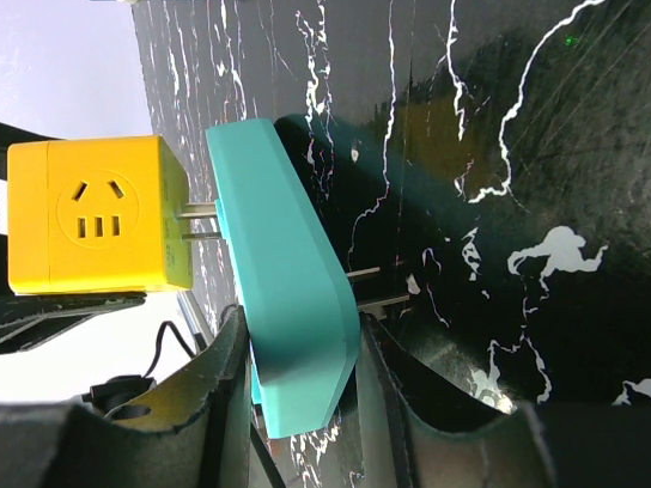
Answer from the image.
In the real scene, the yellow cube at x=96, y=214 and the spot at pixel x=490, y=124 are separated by 14.2 cm, point to point.
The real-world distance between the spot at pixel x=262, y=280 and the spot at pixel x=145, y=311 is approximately 76.8 cm.
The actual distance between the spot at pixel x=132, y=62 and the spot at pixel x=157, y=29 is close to 24.1 cm.
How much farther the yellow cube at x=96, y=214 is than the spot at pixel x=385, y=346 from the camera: 6.3 cm.
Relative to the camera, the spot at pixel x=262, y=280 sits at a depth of 13.2 cm.
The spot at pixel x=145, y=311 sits 82.8 cm from the camera.
